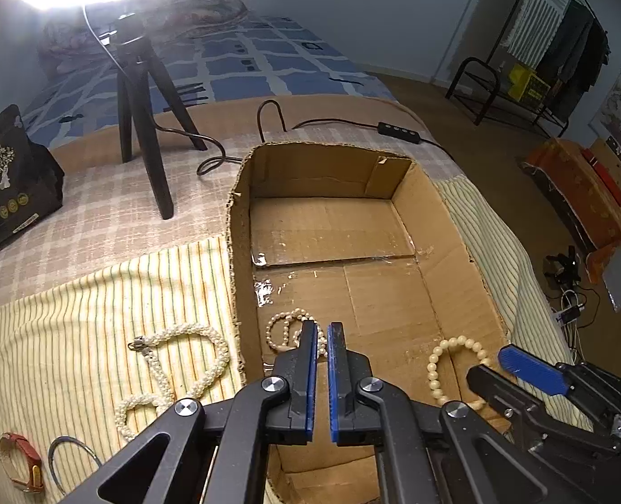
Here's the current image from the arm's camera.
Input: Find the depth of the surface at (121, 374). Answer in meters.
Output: approximately 0.158 meters
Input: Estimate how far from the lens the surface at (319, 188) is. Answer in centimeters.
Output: approximately 27.1 centimeters
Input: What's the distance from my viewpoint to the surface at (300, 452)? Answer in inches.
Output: approximately 5.9 inches
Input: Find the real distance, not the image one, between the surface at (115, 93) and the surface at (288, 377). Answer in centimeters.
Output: approximately 62.5 centimeters
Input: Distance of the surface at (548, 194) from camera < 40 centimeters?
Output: no
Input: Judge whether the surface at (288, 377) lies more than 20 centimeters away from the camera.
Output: no
